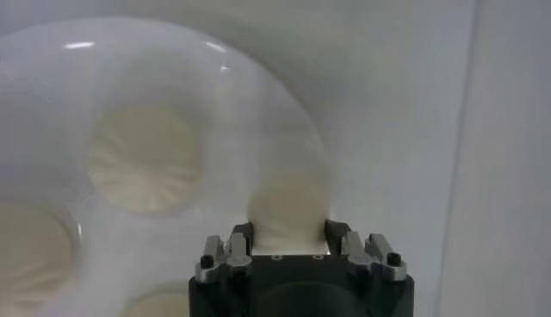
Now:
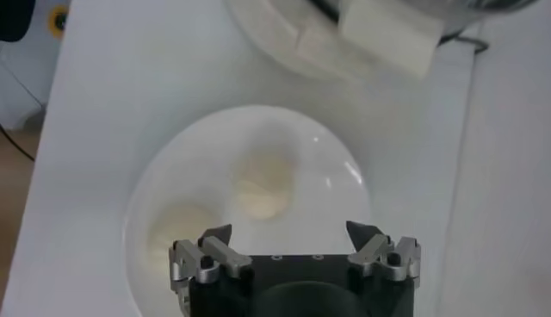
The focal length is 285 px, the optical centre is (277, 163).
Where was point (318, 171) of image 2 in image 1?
[247, 132]
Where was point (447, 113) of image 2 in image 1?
[446, 44]
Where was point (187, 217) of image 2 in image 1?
[5, 218]
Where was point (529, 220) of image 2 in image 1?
out of view
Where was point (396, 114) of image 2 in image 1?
[371, 44]
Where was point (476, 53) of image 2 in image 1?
out of view
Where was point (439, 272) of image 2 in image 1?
[438, 267]
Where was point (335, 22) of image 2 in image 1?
out of view
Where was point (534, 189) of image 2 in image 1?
out of view
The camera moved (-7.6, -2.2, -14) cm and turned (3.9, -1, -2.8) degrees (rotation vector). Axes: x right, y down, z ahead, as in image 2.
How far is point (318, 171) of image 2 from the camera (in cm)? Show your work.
Match in image 1: (247, 132)
Lens distortion: small
Without the rotation = (247, 132) rotated by (-3.9, 1, 2.8) degrees = (253, 150)
Disparity in x = 253 - 318 = -65 px
Pixels from centre = 253 - 277 = -24 px
Depth = (focal length · move right - pixels from centre · move ahead) / disparity = (285 · (-7.6) - (-24) · (-14)) / (-65) = (-2166 - 336) / (-65) = -2502 / (-65) = 38.5 cm
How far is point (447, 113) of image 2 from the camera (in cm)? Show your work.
Match in image 1: (446, 44)
Lens distortion: small
Without the rotation = (446, 44) rotated by (-3.9, 1, 2.8) degrees = (454, 73)
Disparity in y = 73 - 113 = -40 px
Pixels from centre = 73 - 163 = -90 px
Depth = (focal length · move down - pixels from centre · move ahead) / disparity = (285 · (-2.2) - (-90) · (-14)) / (-40) = (-627 - 1260) / (-40) = -1887 / (-40) = 47.2 cm
